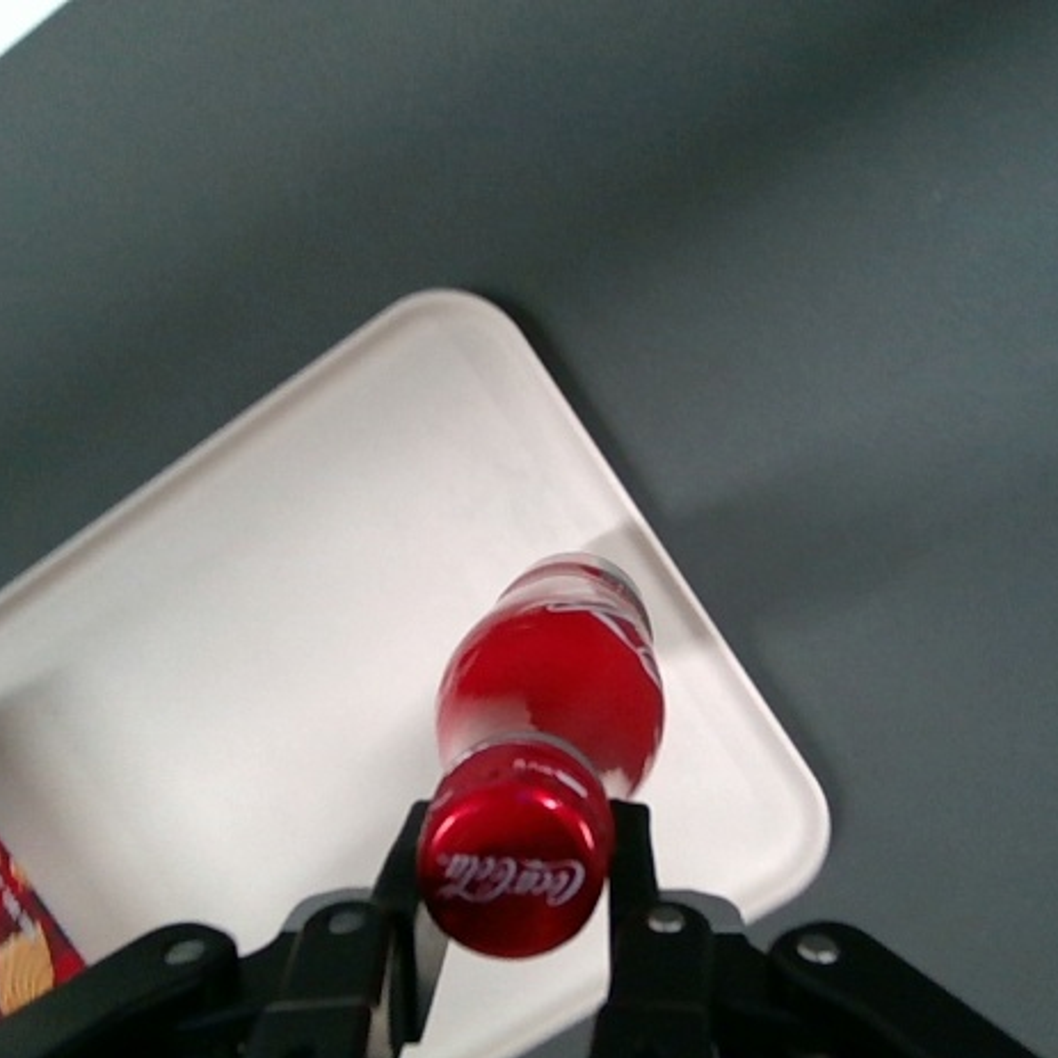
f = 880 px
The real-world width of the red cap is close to 26mm.
